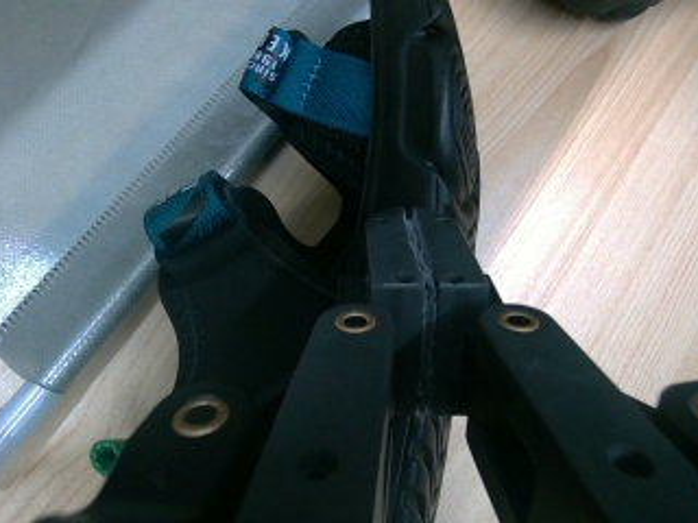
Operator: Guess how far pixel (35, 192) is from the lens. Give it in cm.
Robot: 16.6 cm
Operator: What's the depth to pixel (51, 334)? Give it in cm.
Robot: 15.7 cm
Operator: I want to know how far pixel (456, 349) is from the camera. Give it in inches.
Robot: 3.5 in
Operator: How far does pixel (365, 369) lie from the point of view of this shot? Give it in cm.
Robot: 6.8 cm
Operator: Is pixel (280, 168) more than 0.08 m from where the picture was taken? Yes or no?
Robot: yes
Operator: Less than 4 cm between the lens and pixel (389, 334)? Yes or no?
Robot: no
